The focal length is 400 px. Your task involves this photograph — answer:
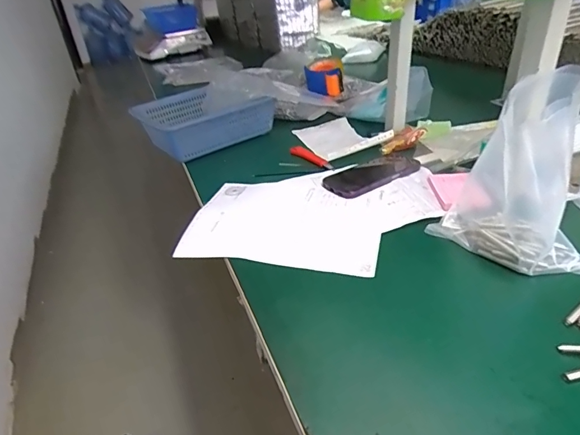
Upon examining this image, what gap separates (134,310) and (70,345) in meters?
0.342

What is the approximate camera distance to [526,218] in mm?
496

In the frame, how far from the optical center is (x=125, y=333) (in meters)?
2.076

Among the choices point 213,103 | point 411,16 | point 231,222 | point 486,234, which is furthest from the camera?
point 213,103

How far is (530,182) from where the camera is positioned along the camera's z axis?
18.65 inches

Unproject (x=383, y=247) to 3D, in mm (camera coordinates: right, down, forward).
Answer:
(127, 41, 562)

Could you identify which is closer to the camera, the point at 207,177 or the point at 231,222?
the point at 231,222

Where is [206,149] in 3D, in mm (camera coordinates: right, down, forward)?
(-187, -150, 892)

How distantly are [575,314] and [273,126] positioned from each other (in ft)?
2.428

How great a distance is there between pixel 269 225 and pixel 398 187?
227 millimetres

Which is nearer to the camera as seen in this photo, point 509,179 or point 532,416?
point 532,416

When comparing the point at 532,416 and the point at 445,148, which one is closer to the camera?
the point at 532,416

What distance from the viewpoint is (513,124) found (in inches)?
18.28

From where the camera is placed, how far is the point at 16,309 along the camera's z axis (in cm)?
179.1

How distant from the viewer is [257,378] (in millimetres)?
1372

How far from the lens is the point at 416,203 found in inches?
25.39

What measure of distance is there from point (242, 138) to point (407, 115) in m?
0.385

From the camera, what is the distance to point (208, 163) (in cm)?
92.6

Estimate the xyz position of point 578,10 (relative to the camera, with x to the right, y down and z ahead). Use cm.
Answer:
(80.2, -57.7, 117.0)

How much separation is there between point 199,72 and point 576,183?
4.760 feet

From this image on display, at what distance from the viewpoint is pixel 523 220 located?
1.639 feet

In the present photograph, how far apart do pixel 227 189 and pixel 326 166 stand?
19.6 cm

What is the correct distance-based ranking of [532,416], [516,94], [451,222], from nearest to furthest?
[532,416] → [516,94] → [451,222]
